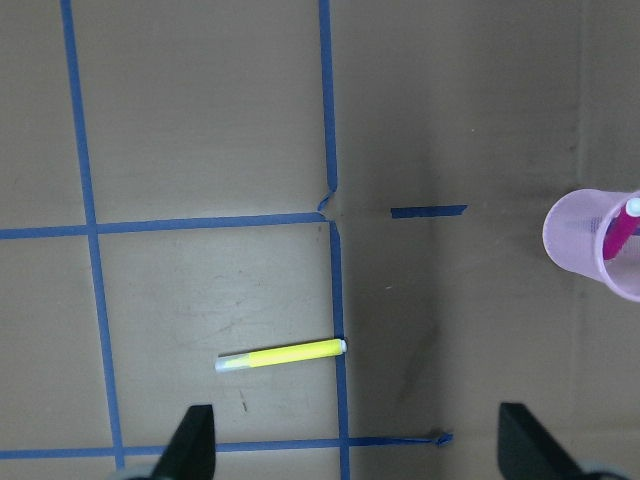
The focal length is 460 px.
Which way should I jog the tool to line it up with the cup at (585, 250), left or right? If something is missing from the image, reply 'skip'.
right
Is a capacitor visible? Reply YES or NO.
NO
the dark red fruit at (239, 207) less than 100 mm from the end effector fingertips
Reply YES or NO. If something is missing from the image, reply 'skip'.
skip
